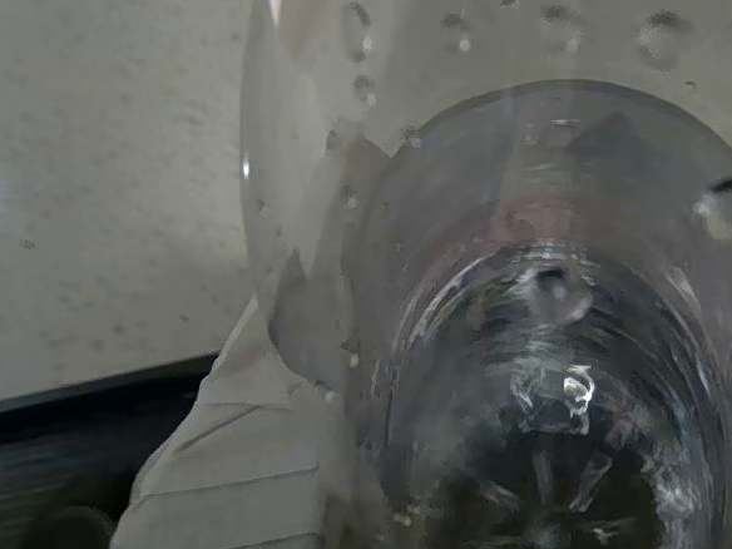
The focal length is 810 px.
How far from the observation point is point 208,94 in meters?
0.252

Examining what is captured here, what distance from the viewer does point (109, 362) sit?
0.231m

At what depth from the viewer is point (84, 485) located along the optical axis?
0.216m

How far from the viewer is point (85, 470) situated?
0.217 m

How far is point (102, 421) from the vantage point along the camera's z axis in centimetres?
22.1

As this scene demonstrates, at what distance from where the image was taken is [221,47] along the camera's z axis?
25.5 centimetres

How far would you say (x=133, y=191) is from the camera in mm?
246

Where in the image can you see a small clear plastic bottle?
(629, 154)

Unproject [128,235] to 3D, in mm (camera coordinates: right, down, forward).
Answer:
(-66, -12, 242)

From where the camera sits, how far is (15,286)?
0.243m
